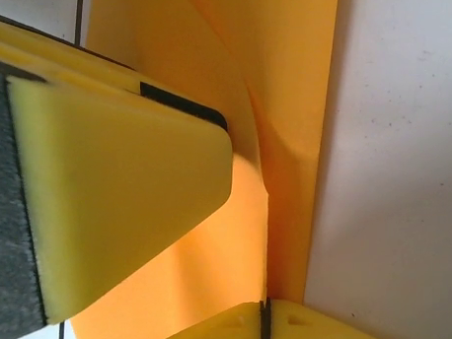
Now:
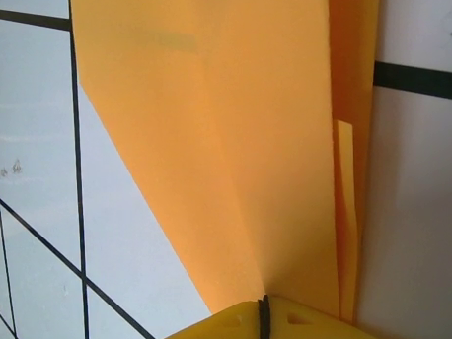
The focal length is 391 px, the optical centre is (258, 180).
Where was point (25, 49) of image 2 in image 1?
hidden
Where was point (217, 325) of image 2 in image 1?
on the gripper
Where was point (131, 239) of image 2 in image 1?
out of view
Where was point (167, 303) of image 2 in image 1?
out of view
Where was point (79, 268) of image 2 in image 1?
out of view
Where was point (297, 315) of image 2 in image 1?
on the gripper
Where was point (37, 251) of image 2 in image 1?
out of view
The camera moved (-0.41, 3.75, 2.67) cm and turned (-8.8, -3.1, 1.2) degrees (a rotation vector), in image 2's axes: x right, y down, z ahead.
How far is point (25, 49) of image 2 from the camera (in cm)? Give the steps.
Same point in image 1: hidden, so can't triangulate
Depth by eye: about 15.8 cm
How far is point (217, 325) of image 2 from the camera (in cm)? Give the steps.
Same point in image 1: it moves with the camera, so can't triangulate
Depth by eye: about 7.8 cm
